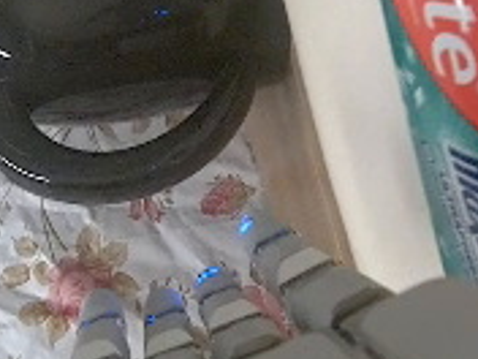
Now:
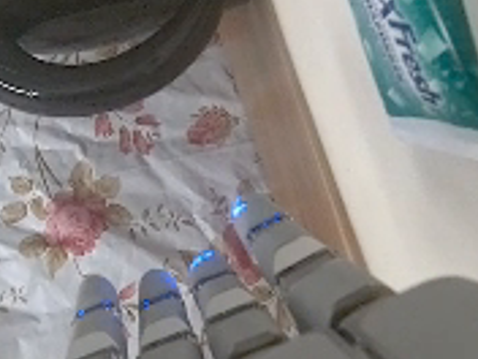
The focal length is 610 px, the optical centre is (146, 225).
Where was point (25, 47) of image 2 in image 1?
[38, 121]
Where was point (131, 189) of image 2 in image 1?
[140, 258]
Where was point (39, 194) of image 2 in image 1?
[43, 258]
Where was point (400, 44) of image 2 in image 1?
out of view
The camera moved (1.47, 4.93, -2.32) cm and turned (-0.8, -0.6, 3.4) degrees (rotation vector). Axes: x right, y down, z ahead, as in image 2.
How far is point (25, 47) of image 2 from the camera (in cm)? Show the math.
In image 1: (38, 121)
Lens distortion: small, but non-square pixels can throw off triangulation
Depth by eye: about 40.6 cm
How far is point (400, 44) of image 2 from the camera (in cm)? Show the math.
In image 1: out of view, so can't triangulate
Depth by eye: about 17.4 cm
